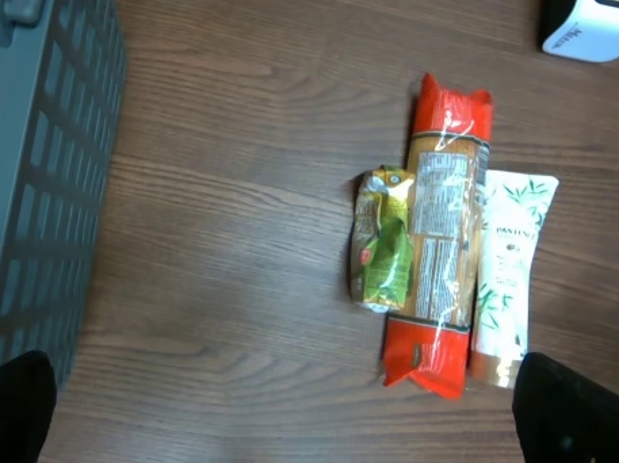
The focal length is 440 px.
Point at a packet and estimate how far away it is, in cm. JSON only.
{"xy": [379, 233], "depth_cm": 39.7}
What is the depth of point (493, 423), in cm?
44.2
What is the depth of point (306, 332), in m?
0.432
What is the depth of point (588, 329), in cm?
46.1
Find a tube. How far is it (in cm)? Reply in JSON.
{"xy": [518, 192], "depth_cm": 44.1}
